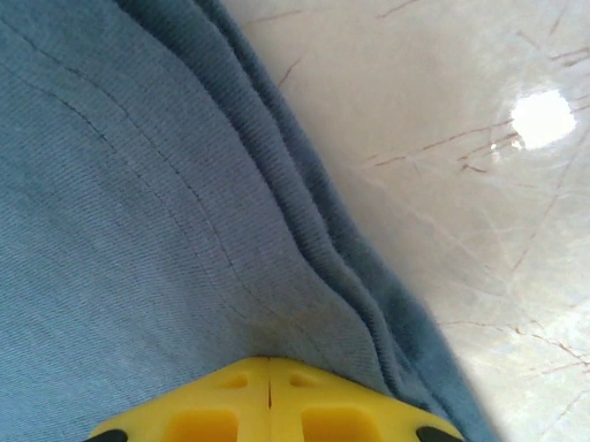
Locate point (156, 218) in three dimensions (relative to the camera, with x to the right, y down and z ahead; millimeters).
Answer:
(-22, 0, 70)

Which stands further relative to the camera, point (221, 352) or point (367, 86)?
point (221, 352)

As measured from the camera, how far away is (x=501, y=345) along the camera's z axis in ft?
0.28

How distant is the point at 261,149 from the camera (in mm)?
63

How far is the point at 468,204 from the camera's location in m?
0.07

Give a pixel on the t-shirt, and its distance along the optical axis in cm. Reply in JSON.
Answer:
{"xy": [72, 161], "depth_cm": 6.6}

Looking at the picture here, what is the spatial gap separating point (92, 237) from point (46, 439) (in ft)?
0.23

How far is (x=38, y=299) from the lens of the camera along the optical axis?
8.4 centimetres

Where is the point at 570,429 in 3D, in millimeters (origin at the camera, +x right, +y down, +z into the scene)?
(56, 43, 98)

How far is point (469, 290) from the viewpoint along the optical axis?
81mm

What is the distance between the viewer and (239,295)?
2.95 inches

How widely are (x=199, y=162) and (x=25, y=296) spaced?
0.161ft

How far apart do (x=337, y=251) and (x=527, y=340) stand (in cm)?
4.1

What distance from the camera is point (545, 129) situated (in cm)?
6.5

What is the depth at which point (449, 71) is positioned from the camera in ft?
0.20

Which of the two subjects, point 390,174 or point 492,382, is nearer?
point 390,174

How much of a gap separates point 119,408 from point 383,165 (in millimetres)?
79
